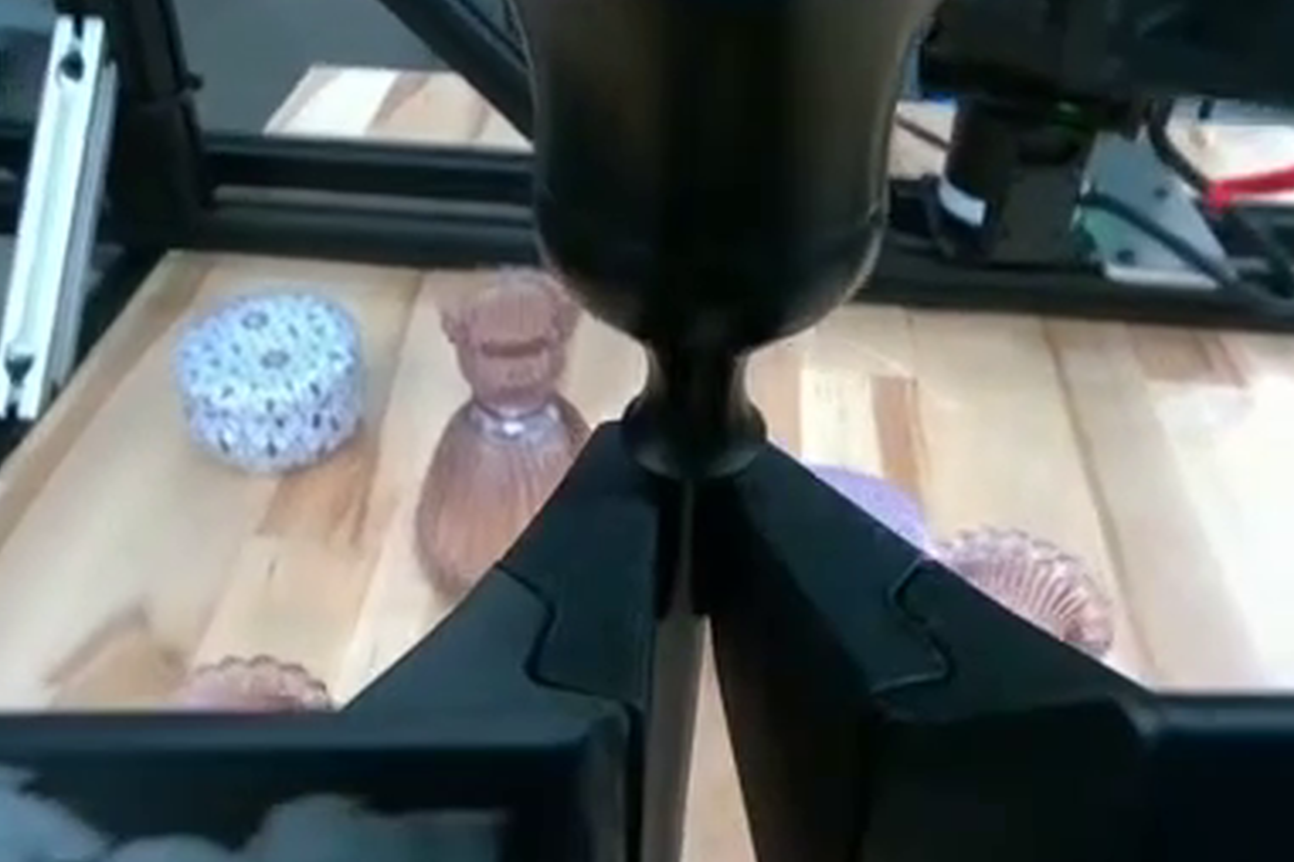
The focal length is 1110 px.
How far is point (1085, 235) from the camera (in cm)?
43.4
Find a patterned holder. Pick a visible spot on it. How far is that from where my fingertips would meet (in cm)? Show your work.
Where the fingertips would meet: at (700, 492), depth ≈ 10.9 cm
Patterned holder: at (270, 358), depth ≈ 36.4 cm
Ahead = object depth - fingertip depth = 36.4 - 10.9 = 25.5 cm
Right of the fingertips ≈ -11.6 cm
Down from the fingertips ≈ -0.1 cm
Distance = sqrt(ahead^2 + right^2 + down^2) = sqrt(25.5^2 + (-11.6)^2 + (-0.1)^2) = 28.0 cm
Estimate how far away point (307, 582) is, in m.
0.339
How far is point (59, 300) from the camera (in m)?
0.416
